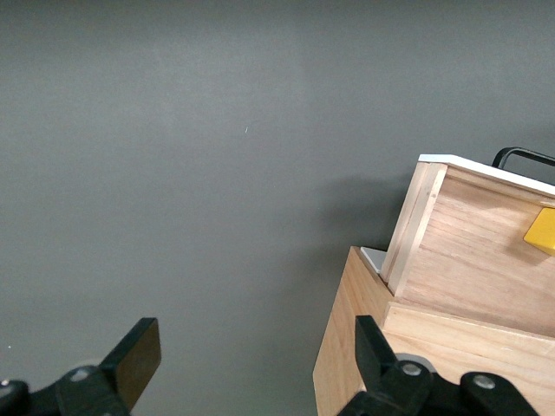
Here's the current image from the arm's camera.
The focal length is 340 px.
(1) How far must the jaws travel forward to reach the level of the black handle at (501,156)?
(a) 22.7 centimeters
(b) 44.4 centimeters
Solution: a
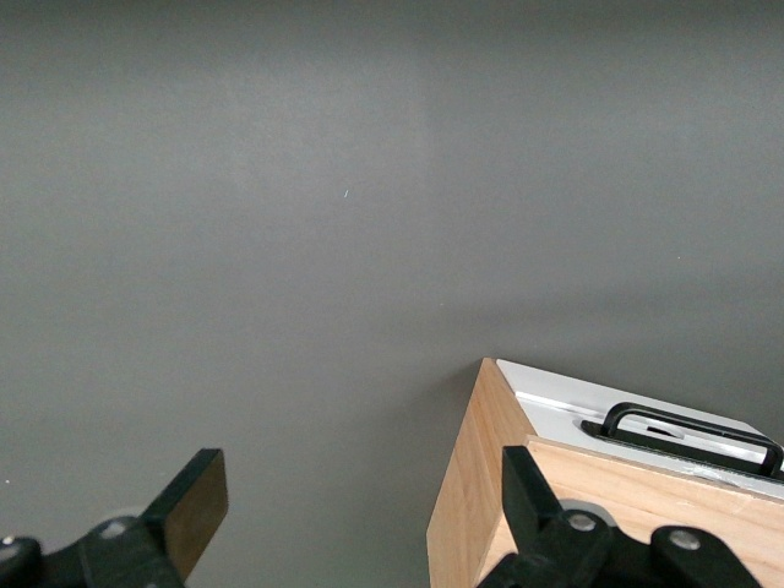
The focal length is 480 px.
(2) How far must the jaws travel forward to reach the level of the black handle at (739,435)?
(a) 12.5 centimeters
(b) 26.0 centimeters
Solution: b
